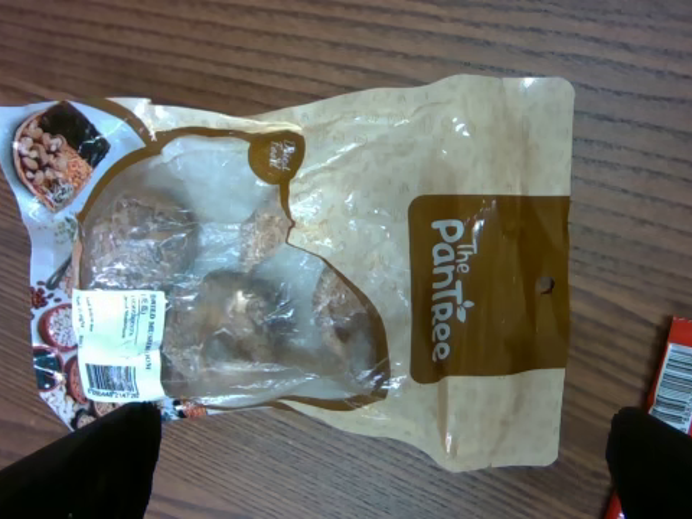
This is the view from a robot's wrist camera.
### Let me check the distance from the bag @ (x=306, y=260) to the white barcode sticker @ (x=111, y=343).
8.9 centimetres

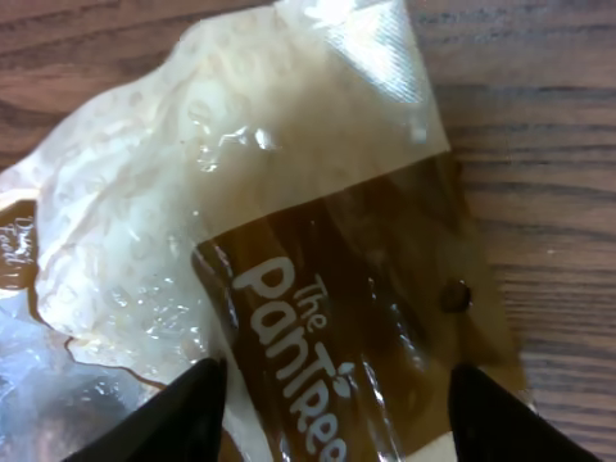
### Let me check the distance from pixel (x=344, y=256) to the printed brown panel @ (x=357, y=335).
1.9 centimetres

